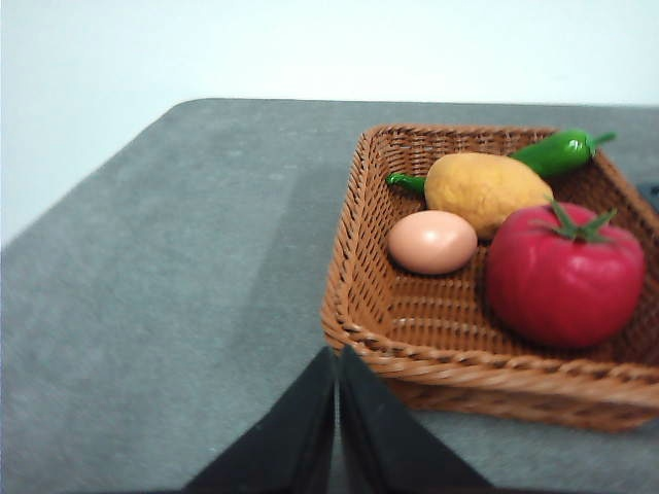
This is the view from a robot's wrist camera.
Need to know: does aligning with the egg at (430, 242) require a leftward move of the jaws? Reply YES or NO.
NO
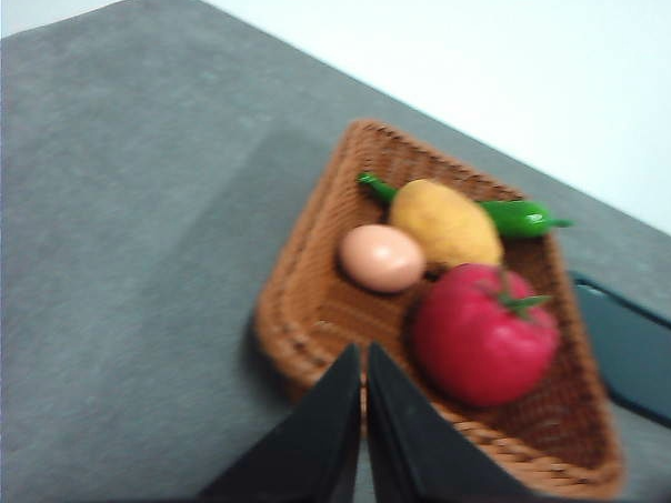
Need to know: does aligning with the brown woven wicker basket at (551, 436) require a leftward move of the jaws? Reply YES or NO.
NO
